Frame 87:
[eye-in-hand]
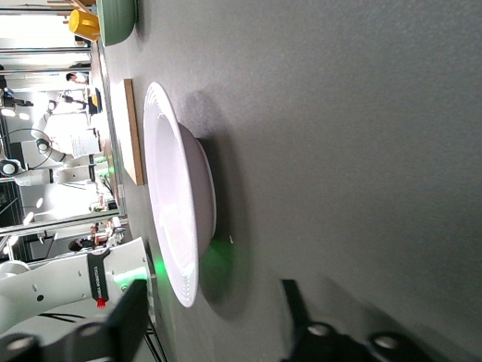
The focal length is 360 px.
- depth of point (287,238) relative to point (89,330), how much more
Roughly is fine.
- by 0.09 meters
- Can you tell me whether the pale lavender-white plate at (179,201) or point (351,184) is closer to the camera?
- That would be point (351,184).
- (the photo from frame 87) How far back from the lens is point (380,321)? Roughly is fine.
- It's about 0.14 meters away.
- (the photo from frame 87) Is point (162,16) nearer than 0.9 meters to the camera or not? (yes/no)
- Yes.
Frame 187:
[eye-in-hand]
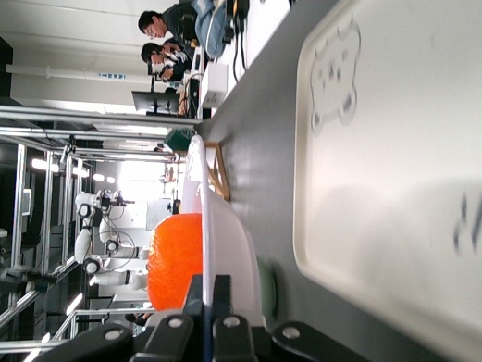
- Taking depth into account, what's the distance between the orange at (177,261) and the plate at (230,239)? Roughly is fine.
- Straight line: 0.04 meters.
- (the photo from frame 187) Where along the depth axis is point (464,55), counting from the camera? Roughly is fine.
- I'd say 0.21 meters.
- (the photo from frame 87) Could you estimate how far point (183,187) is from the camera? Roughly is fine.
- Its depth is about 0.38 meters.
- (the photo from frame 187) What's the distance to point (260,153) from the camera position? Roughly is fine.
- 0.65 meters from the camera.
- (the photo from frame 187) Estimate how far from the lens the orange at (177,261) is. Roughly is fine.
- The depth is 0.20 meters.
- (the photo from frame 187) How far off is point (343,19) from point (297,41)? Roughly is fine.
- I'd say 0.14 meters.
